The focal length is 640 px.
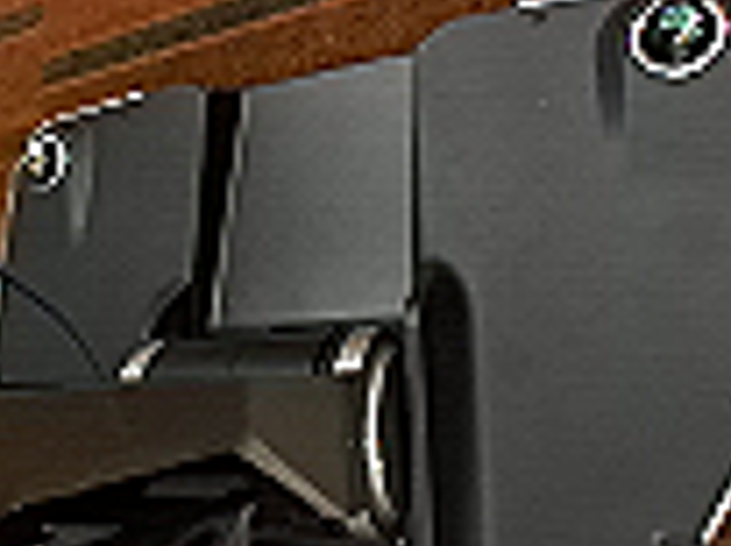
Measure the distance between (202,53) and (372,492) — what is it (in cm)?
52.0

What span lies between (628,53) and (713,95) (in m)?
0.060

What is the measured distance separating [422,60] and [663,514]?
0.348 m

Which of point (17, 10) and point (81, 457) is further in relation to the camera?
point (17, 10)

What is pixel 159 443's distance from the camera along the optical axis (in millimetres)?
220

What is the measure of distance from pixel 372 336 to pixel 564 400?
5.07 inches

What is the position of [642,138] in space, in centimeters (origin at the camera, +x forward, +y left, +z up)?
(42.1, -18.0, 8.8)

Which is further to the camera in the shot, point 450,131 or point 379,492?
point 450,131

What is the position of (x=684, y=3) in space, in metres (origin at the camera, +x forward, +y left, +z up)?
(0.413, -0.204, 0.173)

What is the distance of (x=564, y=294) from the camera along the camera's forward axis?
414 mm

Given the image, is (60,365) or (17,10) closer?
(60,365)

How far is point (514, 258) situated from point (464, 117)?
11.3cm

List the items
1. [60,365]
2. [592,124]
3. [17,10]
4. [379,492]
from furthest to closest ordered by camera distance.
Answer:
[17,10] > [60,365] > [592,124] > [379,492]

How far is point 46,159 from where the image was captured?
0.598 metres

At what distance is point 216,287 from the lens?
53.9cm

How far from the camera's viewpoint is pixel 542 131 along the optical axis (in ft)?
1.455

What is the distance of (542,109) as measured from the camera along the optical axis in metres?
0.447

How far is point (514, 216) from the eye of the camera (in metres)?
0.435

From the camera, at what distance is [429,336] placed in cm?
42.6

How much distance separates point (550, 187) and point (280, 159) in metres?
0.243

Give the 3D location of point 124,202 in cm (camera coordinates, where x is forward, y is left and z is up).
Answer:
(57.2, 21.7, 6.4)

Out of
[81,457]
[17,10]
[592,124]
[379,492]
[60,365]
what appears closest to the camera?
[81,457]

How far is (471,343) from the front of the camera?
41.9cm
